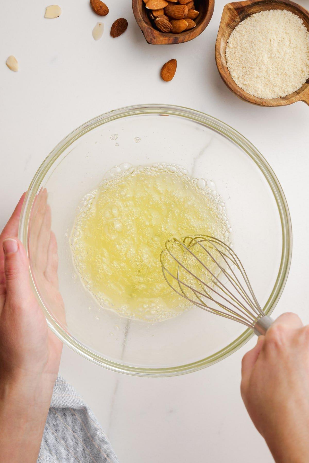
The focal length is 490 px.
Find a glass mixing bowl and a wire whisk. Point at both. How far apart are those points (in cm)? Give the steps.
Glass mixing bowl: pixel (147, 149), depth ≈ 45.9 cm
Wire whisk: pixel (212, 280), depth ≈ 43.7 cm
Gap across the image ≈ 13.4 cm
Depth gap = 45.9 − 43.7 = 2.2 cm
Total distance = √(gap across the image² + depth gap²) = √(13.4² + 2.2²) = 13.6 cm
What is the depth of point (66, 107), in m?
0.486
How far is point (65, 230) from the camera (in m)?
0.461
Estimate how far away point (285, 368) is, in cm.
33.8
